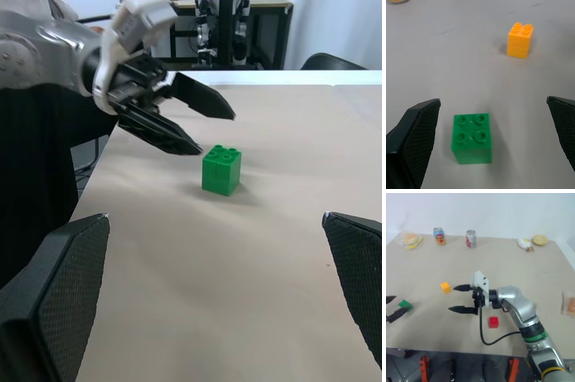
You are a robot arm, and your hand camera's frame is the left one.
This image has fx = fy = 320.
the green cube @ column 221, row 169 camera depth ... 29 cm
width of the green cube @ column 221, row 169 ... 4 cm
